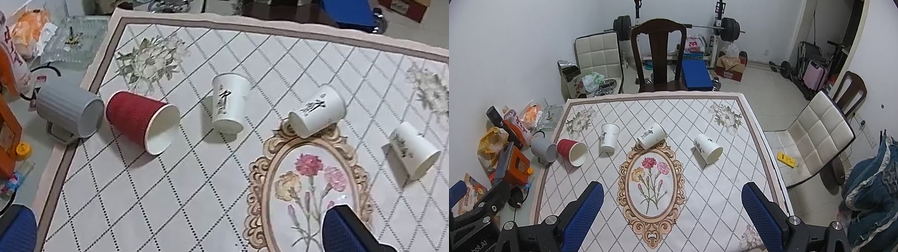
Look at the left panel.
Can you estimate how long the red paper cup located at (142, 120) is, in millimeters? 122
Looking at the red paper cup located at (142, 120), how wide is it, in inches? 2.9
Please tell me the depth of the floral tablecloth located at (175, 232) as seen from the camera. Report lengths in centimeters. 48.9
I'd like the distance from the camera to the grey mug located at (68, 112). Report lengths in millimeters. 553
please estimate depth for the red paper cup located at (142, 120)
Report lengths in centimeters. 52.4
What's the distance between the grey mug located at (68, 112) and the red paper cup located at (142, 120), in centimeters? 13.0
